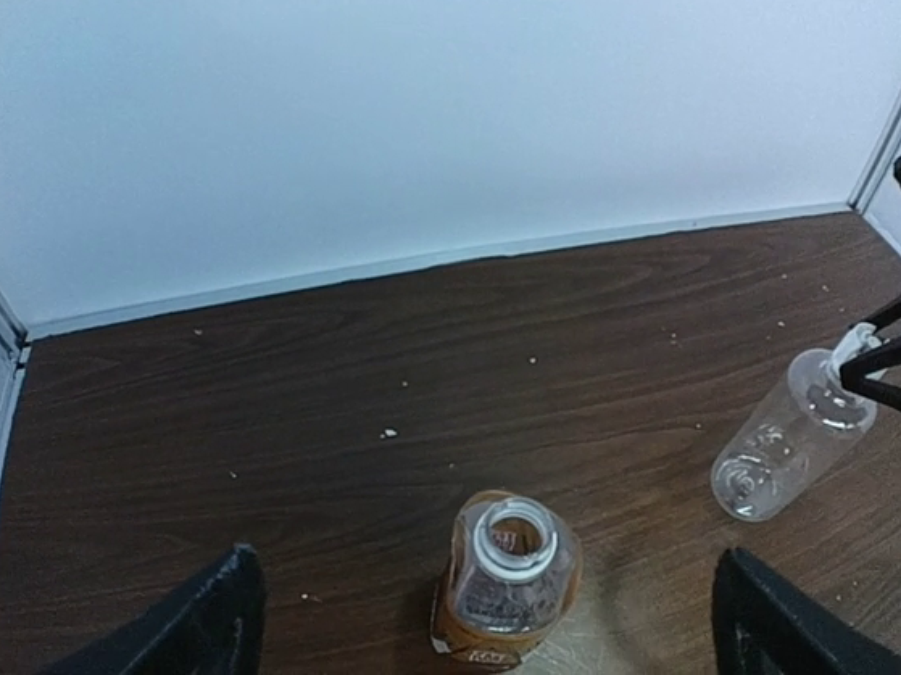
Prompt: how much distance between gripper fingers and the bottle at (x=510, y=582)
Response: 10 centimetres

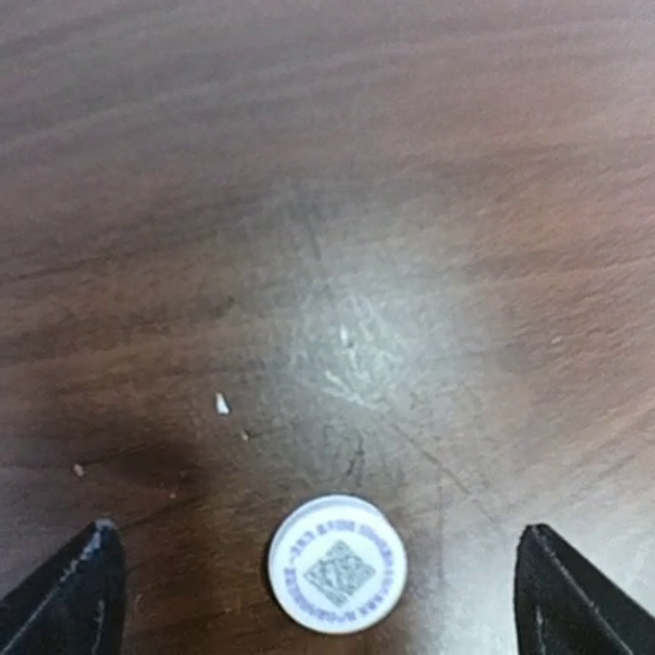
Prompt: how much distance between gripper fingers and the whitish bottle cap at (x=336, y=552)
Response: 3 centimetres

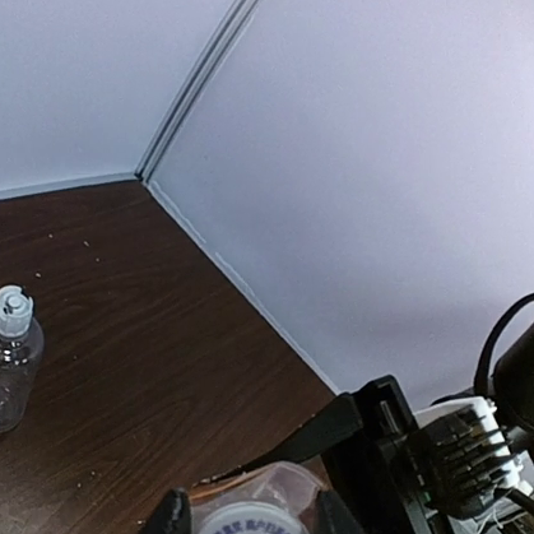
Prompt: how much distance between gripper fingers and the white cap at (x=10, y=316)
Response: 26 centimetres

